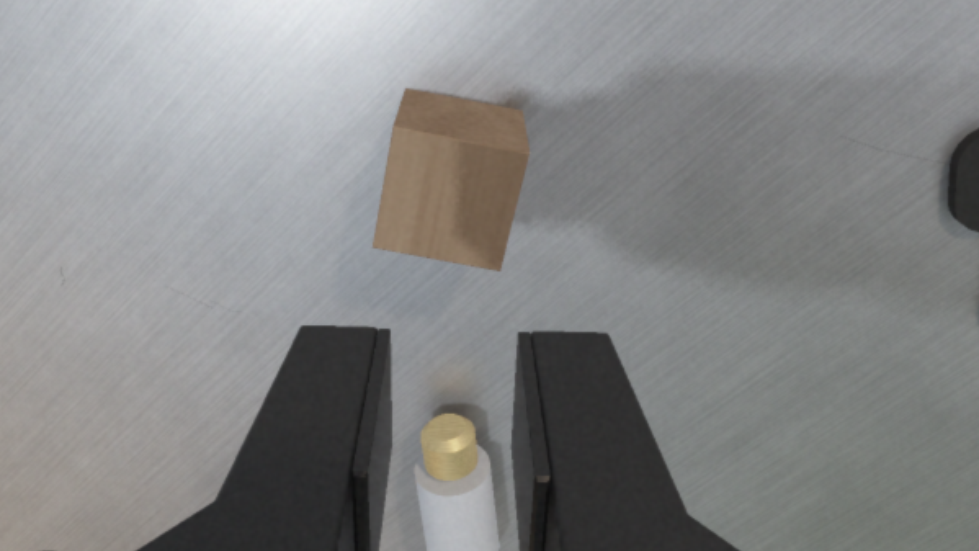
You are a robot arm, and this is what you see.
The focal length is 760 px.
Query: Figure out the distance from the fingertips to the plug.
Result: 12.7cm
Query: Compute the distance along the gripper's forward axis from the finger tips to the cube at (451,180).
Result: 7.2cm
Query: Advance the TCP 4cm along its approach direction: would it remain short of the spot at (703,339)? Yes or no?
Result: yes
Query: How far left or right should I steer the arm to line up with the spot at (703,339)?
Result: right by 6.7cm
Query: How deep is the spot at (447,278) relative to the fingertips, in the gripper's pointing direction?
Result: 10.1cm
